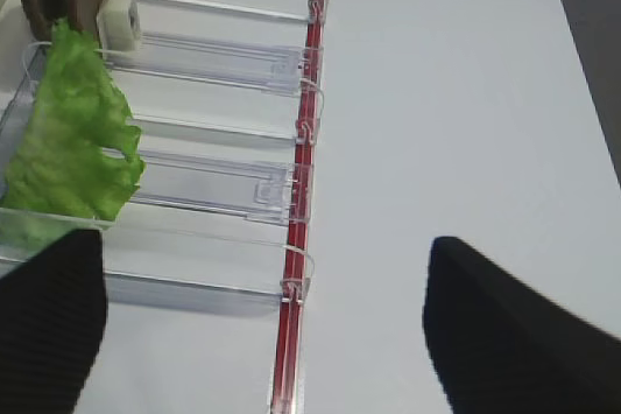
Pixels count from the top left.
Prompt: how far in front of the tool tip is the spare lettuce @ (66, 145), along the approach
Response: approx. 0.151 meters

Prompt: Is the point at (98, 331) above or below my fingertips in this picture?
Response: below

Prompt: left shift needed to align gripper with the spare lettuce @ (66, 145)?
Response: yes

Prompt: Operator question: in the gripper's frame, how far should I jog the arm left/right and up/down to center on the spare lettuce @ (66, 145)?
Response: left by 0.098 meters, then down by 0.033 meters

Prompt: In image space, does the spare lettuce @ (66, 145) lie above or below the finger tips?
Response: above

